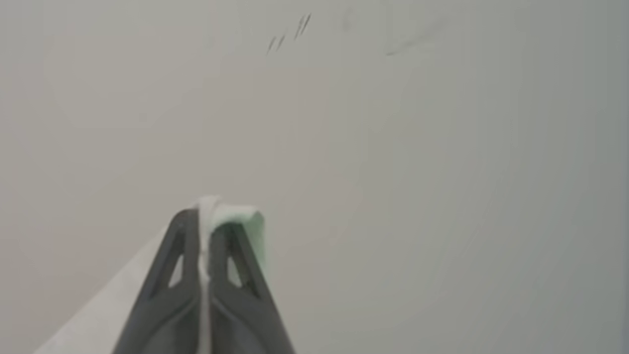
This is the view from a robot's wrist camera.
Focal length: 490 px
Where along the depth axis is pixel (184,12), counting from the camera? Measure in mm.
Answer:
About 345mm
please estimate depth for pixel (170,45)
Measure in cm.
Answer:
About 34.6cm
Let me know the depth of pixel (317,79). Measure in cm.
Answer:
About 36.0cm
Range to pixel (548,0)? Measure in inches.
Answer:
About 14.5in
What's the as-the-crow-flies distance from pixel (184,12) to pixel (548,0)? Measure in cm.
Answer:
About 25.2cm
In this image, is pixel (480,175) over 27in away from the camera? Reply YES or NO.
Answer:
NO
